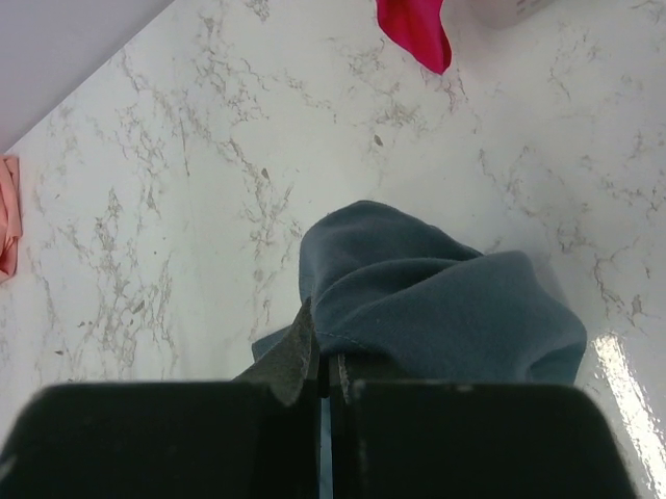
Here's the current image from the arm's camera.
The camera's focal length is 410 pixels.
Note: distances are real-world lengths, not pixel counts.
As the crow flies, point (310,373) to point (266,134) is 0.386 metres.
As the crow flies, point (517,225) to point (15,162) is 0.852 metres.
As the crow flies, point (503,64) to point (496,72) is 0.007 metres.
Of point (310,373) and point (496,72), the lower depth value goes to point (310,373).
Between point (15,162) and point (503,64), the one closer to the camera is point (503,64).
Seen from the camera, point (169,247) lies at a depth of 0.487 metres.
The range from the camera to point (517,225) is 0.294 metres.
